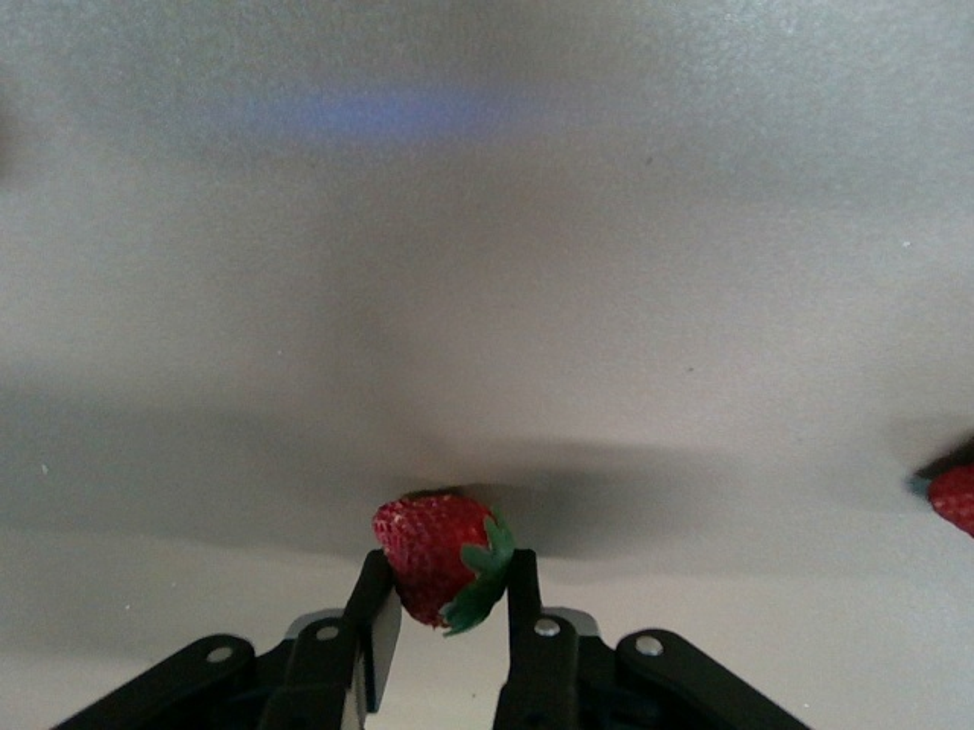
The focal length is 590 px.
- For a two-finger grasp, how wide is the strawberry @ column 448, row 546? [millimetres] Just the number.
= 30
